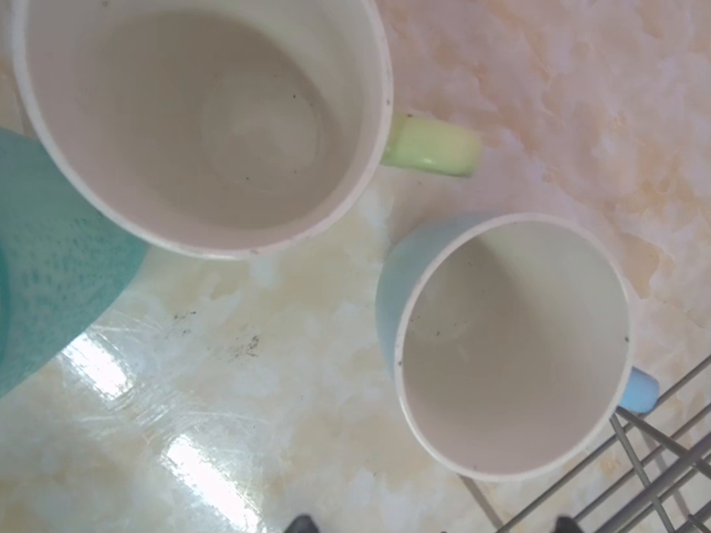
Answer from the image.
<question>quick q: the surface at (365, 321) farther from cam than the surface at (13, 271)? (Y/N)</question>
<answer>Y</answer>
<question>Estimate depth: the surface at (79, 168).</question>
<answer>0.116 meters</answer>
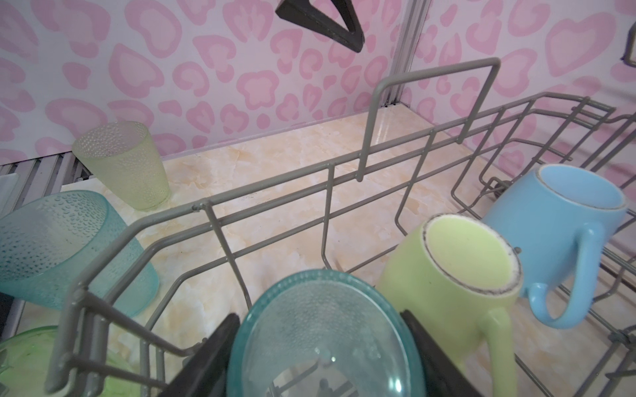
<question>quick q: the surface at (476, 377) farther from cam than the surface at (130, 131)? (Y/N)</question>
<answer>N</answer>
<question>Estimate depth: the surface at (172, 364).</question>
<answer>0.210 meters</answer>
